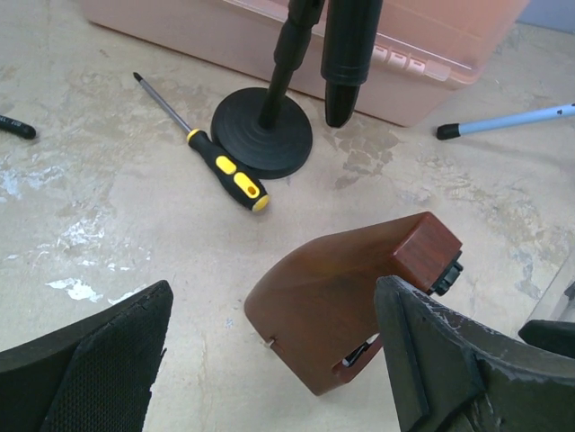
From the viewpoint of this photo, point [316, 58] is 39.0 cm away.
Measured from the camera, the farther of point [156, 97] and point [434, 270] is point [156, 97].
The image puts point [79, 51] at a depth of 40.7 cm.
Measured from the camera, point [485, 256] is 43.4 cm away.
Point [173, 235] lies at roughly 35.5 cm from the camera.
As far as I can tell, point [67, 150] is 36.1 cm from the camera.
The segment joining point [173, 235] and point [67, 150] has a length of 12.7 cm.
